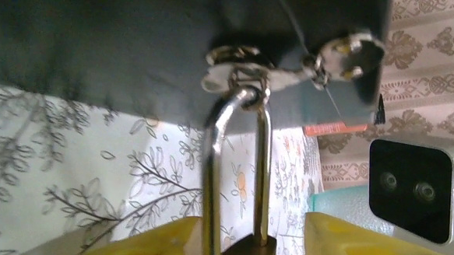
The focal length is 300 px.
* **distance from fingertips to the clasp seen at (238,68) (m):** 0.05
